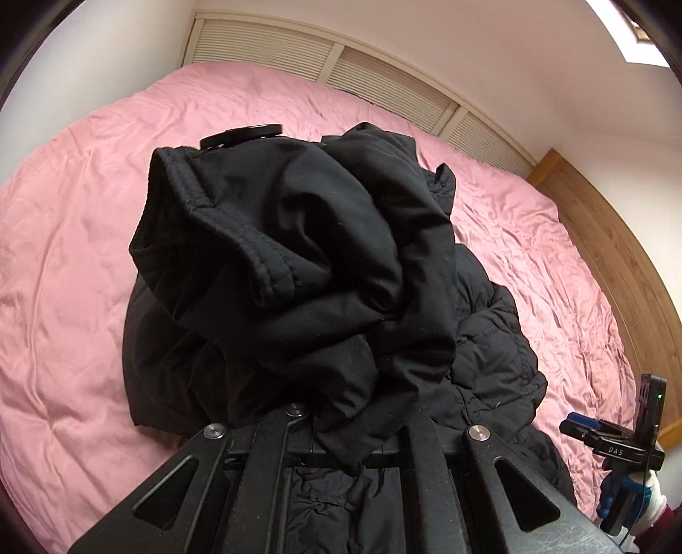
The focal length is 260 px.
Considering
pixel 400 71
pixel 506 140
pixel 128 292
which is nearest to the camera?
pixel 128 292

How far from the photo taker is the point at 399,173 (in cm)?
7.2

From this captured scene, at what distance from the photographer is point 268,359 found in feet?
0.23

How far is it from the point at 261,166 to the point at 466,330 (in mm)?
298

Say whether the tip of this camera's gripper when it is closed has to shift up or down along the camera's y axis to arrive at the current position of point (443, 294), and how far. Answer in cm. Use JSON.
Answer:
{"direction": "up", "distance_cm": 3.3}

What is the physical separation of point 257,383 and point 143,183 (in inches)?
13.96

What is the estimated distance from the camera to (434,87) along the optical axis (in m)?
1.01

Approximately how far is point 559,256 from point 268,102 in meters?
1.21

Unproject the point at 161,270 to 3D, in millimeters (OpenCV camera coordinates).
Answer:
(-60, -6, 70)

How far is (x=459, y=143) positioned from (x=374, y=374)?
1629 millimetres

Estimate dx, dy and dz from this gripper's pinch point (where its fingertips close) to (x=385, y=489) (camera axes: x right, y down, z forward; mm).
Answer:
(33, 135, 44)

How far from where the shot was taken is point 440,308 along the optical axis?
0.07 metres

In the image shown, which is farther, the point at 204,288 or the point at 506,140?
the point at 506,140

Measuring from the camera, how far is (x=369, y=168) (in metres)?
0.07

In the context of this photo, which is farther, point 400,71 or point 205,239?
point 400,71

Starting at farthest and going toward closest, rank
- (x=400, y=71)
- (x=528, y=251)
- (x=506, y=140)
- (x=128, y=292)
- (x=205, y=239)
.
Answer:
(x=506, y=140) → (x=400, y=71) → (x=528, y=251) → (x=128, y=292) → (x=205, y=239)

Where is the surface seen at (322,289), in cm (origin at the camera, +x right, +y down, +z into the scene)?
(-0.6, 0.0, 6.9)

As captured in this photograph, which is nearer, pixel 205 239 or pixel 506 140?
pixel 205 239

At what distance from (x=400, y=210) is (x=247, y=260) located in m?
0.04

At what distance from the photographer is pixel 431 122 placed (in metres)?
1.21

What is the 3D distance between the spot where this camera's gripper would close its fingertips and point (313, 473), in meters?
0.13

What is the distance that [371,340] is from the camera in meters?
0.07

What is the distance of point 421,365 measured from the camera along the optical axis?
0.223ft

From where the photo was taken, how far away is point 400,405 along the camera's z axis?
2.58 inches

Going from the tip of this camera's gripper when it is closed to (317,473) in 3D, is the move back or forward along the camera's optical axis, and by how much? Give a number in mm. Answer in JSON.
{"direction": "forward", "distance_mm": 46}

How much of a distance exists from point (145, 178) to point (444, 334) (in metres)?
0.40

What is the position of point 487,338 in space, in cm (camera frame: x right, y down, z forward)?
(17.3, 6.0, 28.8)
